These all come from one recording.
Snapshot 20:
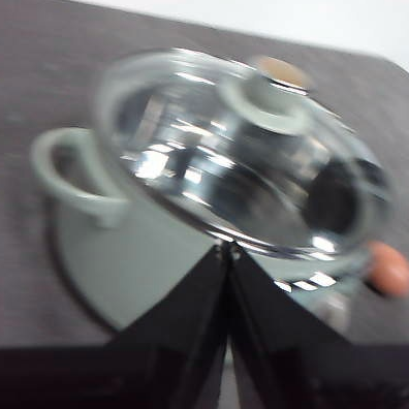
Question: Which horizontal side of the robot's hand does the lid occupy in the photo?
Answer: right

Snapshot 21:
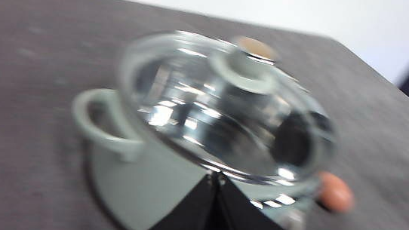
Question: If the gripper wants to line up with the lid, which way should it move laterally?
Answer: right

